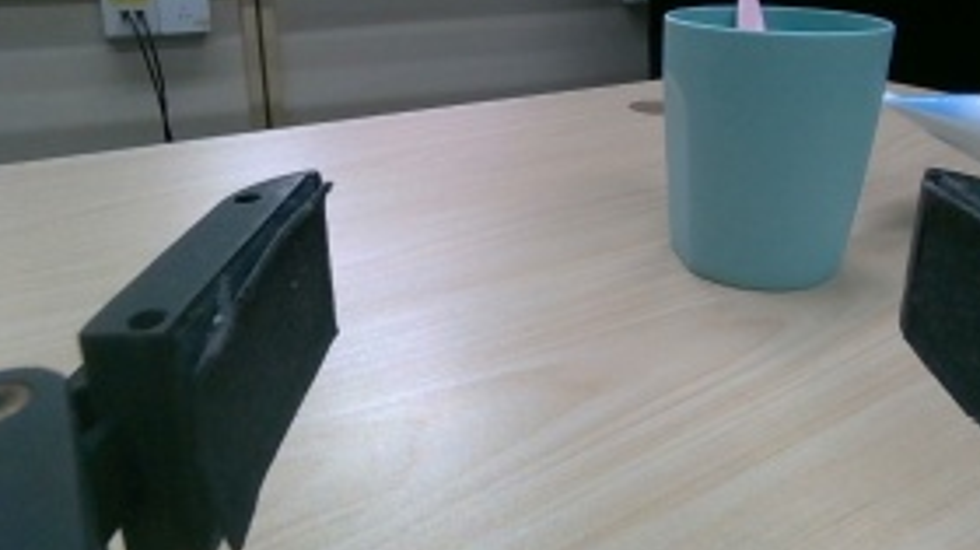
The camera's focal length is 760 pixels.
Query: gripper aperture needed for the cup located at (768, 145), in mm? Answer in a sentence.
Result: The cup located at (768, 145) is approximately 75 millimetres in width.
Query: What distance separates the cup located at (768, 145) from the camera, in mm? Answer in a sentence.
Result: Relative to the camera, the cup located at (768, 145) sits at a depth of 272 millimetres.
